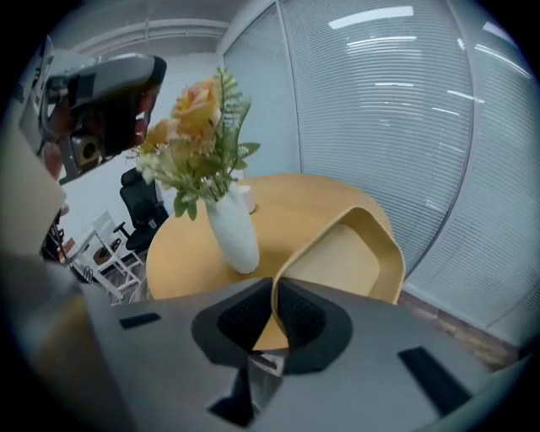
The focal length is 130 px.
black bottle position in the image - No black bottle in this image
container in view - Yes
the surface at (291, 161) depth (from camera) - 1.05 m
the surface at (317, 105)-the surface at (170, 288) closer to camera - The surface at (170, 288)
